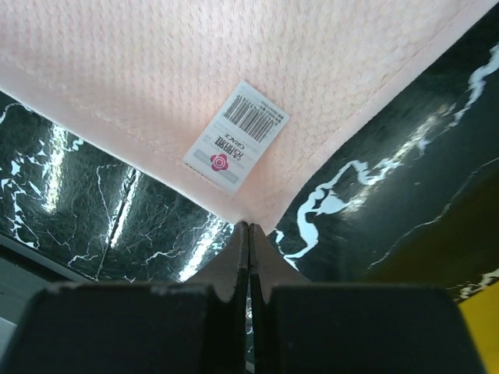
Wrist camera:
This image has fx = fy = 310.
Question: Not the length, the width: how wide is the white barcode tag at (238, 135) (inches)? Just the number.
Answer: 1.2

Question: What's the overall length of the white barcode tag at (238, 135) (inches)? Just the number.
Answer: 2.0

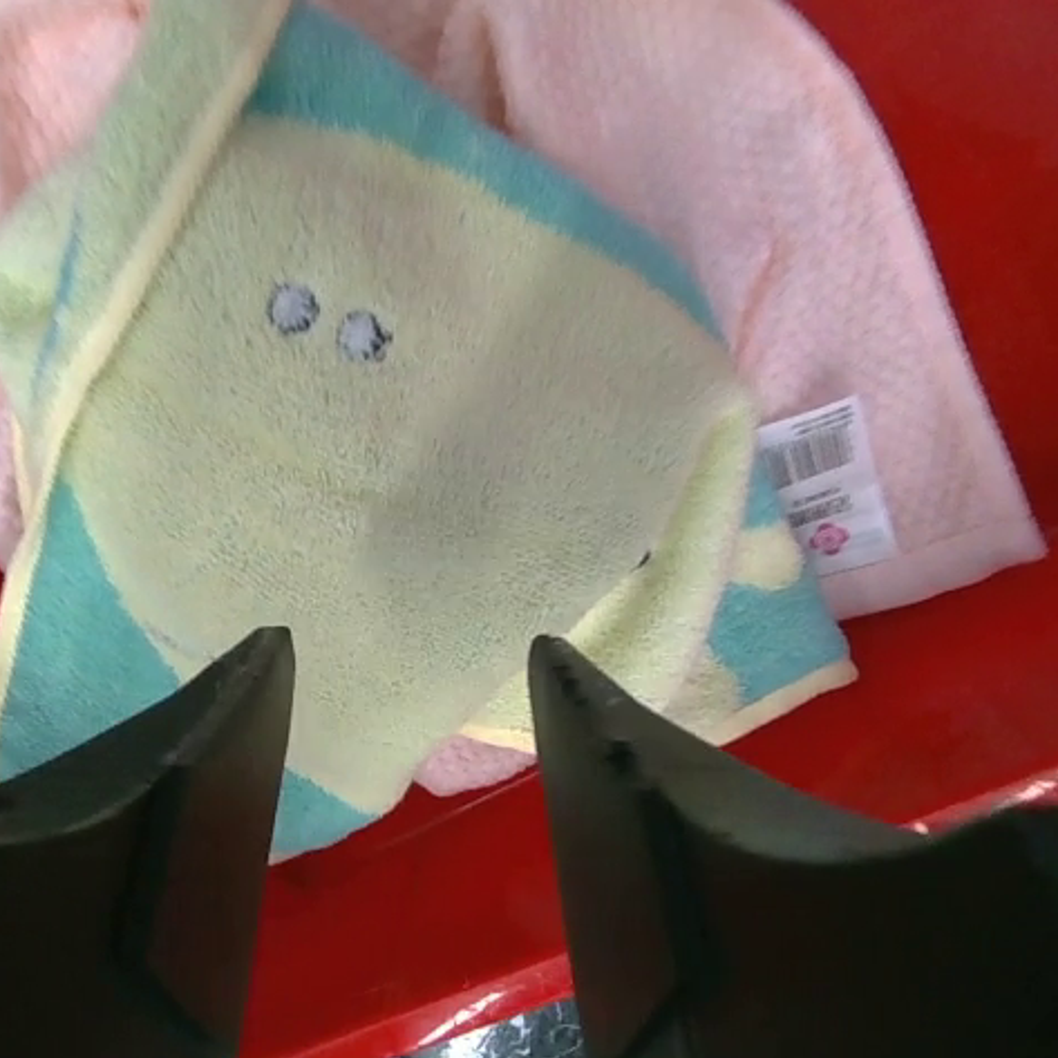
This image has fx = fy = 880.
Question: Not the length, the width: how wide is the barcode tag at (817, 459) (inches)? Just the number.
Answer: 0.9

